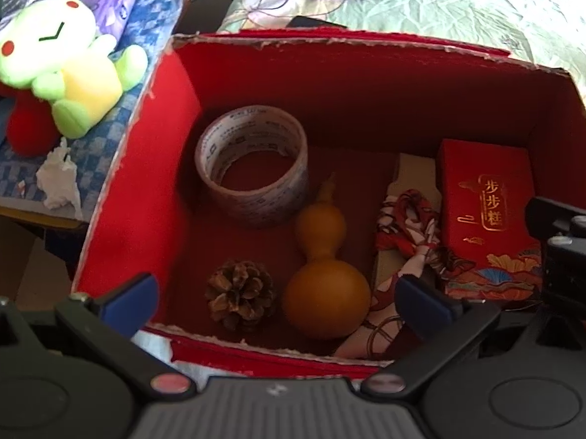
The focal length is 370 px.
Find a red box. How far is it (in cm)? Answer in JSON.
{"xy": [368, 99], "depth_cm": 26.1}
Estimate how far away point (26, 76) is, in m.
0.310
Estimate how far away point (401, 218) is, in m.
0.249
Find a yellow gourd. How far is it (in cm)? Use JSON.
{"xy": [327, 296], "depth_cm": 21.7}
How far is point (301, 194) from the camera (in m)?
0.285
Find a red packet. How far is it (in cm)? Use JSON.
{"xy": [486, 181], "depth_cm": 25.1}
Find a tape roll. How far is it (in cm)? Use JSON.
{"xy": [256, 127], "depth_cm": 30.4}
